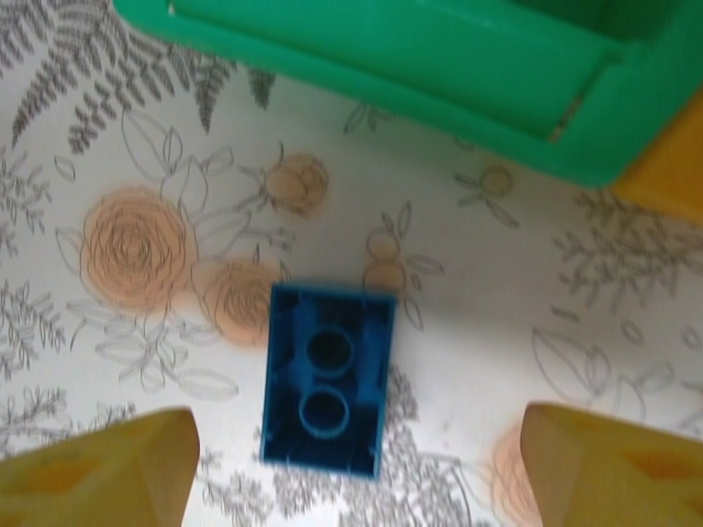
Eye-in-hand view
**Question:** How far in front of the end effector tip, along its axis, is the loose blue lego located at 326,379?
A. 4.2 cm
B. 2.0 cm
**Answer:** B

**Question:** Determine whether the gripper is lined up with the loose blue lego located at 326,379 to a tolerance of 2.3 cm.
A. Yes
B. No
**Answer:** A

